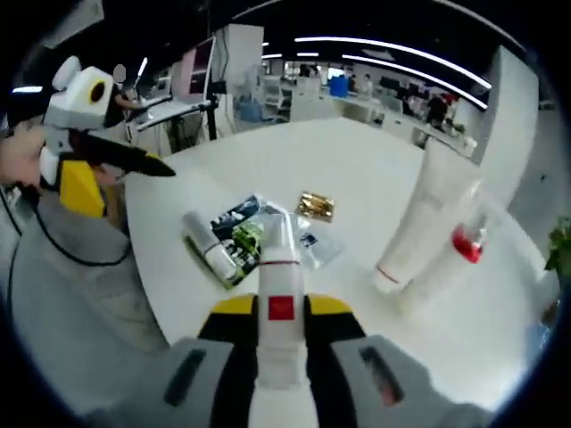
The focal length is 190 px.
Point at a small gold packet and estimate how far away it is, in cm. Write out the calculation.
Pixel: (318, 207)
Edge pixels: (299, 201), (333, 212)
Size in the image = sqrt((333 - 299)^2 + (212 - 201)^2) = 36 px
True size: about 6.5 cm
Depth = focal length * true size / size in the image = 190 * 6.5 / 36 = 34.3 cm
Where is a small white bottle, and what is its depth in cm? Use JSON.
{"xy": [199, 231], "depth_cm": 23.1}
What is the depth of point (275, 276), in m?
0.108
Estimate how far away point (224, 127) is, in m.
2.034
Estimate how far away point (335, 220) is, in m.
0.308
